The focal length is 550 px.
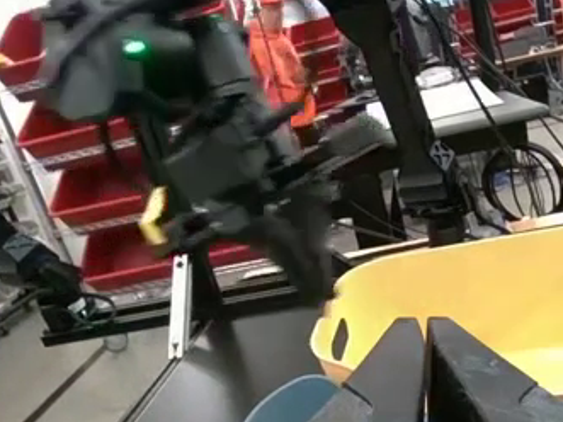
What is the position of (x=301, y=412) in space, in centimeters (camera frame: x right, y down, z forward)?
(1.3, 12.9, 34.7)

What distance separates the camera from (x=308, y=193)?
14.61 inches

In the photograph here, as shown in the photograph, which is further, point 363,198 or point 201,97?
point 363,198

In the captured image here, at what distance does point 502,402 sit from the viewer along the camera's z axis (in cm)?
6.4

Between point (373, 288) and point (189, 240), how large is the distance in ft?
0.633

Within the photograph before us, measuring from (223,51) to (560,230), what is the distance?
1.019ft

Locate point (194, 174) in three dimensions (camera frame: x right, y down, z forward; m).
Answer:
(-0.051, -0.022, 0.349)

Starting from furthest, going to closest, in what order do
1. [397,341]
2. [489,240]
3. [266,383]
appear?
[266,383]
[489,240]
[397,341]

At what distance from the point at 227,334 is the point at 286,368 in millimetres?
164

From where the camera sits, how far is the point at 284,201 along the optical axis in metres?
0.369

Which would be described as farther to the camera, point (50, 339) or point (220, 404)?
point (50, 339)

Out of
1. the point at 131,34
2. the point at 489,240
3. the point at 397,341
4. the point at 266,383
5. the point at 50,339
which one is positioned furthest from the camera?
the point at 50,339

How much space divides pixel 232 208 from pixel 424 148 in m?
0.373

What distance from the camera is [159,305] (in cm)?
95.8

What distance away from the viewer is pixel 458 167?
0.726 m

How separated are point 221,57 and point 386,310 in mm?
270

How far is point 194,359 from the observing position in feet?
2.388

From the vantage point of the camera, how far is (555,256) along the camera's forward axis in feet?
1.489

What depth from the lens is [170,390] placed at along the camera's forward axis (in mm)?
663

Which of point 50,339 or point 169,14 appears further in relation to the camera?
point 50,339

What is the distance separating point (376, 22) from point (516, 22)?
4320mm

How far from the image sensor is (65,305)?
3.178 ft

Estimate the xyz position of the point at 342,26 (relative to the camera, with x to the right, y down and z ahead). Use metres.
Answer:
(0.067, -0.197, 0.599)
